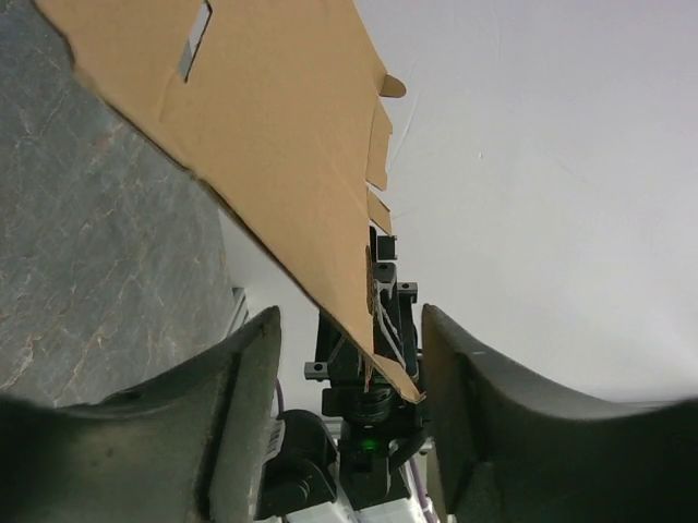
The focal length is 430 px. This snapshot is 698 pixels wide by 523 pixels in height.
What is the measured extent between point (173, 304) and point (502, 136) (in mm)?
464

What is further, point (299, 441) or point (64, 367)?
point (299, 441)

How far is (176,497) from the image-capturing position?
66 millimetres

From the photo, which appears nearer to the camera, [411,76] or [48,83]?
[48,83]

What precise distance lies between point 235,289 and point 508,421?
24.97 inches

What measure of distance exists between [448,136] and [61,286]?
0.48m

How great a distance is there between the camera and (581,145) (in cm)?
58.6

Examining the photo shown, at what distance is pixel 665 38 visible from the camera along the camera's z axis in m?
0.53

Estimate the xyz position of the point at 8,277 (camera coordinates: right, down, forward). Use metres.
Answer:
(-0.180, 0.008, 0.219)

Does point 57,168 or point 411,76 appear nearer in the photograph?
point 57,168

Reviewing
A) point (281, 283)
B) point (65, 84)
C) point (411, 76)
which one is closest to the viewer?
point (65, 84)

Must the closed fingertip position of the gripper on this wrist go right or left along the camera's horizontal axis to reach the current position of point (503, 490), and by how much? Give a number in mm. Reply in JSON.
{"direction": "right", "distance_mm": 27}

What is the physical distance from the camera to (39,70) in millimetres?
248

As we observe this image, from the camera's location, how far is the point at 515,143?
0.58m

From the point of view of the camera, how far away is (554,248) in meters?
0.65

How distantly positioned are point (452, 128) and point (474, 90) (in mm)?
54

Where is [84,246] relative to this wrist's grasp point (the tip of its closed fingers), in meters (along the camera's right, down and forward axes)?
(-0.178, -0.030, 0.133)

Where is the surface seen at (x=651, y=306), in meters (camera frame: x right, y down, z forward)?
(0.487, 0.073, 0.697)

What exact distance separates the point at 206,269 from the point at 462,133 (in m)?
0.38

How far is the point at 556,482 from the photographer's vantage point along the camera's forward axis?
0.06 m

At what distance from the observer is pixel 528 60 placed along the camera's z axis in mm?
542

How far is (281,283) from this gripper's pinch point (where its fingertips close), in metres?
0.55

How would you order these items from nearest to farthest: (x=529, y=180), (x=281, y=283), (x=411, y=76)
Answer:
(x=411, y=76), (x=529, y=180), (x=281, y=283)

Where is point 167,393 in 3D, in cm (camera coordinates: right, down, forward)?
(-3.4, 2.3, 7.6)

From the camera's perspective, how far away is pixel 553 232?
64.0 cm

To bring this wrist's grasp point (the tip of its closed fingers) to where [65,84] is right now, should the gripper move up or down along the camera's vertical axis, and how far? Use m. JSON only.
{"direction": "up", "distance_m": 0.133}

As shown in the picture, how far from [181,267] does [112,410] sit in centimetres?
40.8
